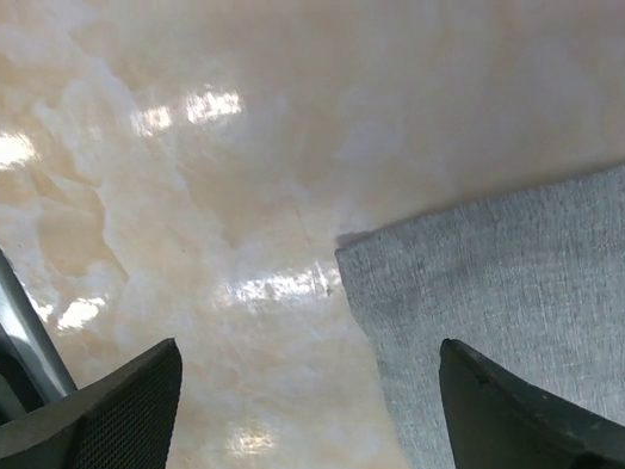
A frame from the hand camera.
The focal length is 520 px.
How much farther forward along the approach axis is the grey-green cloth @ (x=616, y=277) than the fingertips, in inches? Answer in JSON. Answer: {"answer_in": 0.9}
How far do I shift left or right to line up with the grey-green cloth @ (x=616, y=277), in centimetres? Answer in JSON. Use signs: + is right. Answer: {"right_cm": 9.5}
